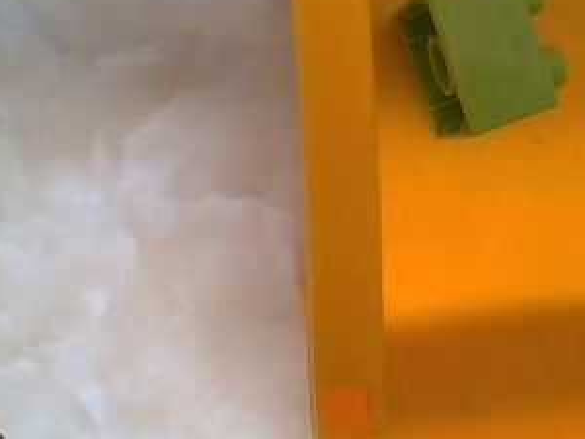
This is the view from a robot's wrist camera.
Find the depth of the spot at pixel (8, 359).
7.2 inches

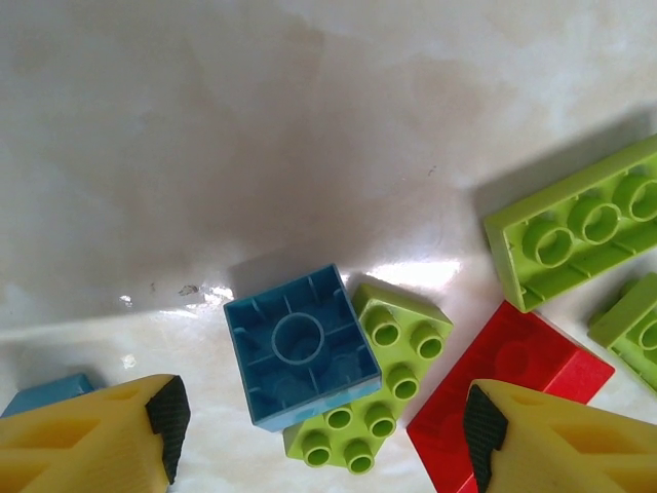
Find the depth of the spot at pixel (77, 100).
3.7 inches

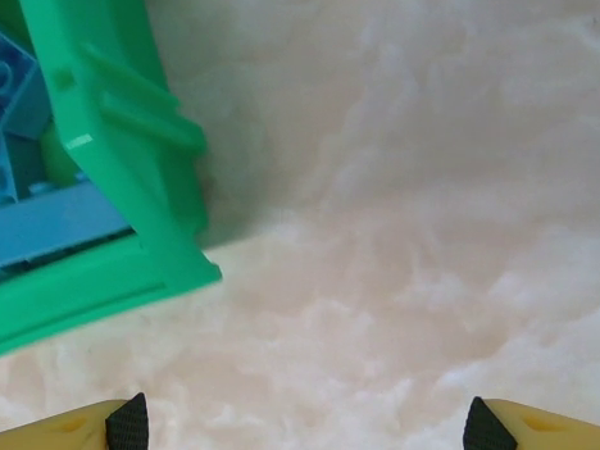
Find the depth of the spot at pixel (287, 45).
7.6 inches

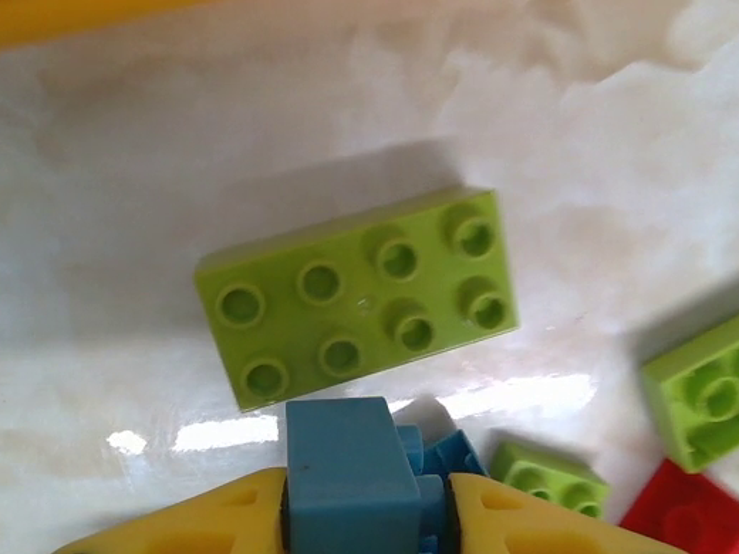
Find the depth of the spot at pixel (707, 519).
5.8 inches

